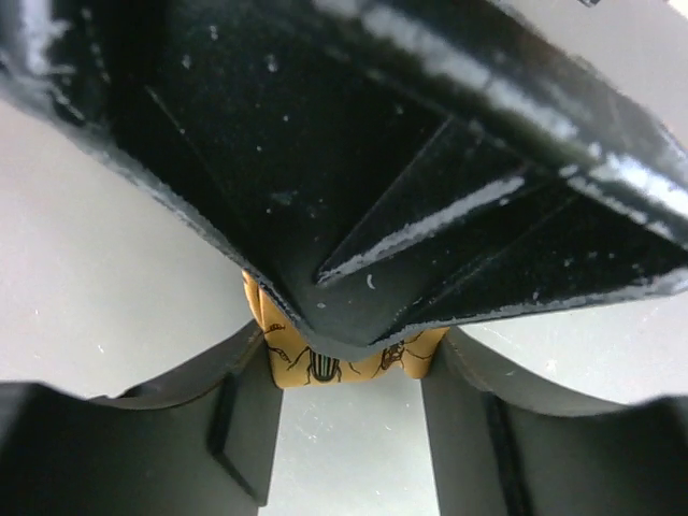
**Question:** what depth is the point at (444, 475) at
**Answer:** It's roughly 0.102 metres from the lens.

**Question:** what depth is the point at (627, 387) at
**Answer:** It's roughly 0.154 metres from the lens.

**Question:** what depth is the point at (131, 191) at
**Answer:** It's roughly 0.152 metres from the lens.

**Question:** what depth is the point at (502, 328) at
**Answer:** It's roughly 0.153 metres from the lens.

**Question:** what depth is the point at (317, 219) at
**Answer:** It's roughly 0.062 metres from the lens.

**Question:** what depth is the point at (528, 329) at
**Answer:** It's roughly 0.152 metres from the lens.

